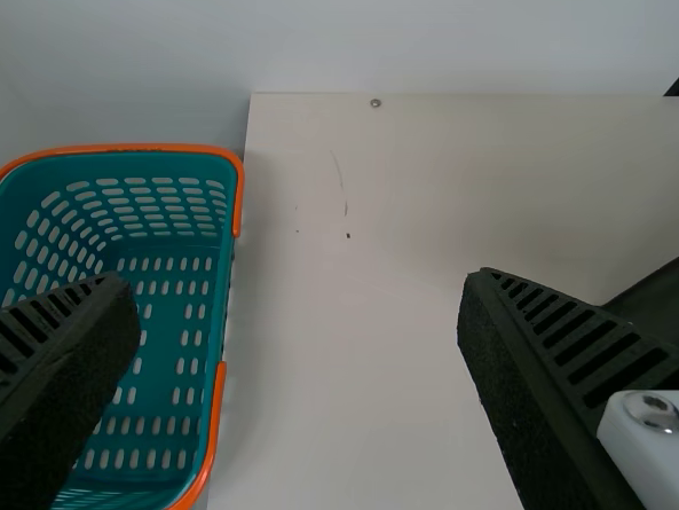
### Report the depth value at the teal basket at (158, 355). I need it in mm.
576 mm.

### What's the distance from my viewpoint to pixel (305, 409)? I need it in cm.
41.6 cm.

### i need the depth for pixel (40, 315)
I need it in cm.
9.1 cm.

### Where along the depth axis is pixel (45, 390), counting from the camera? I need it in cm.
7.5 cm.

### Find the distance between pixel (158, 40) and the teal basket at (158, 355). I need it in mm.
393 mm.

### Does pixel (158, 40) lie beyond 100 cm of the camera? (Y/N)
N.

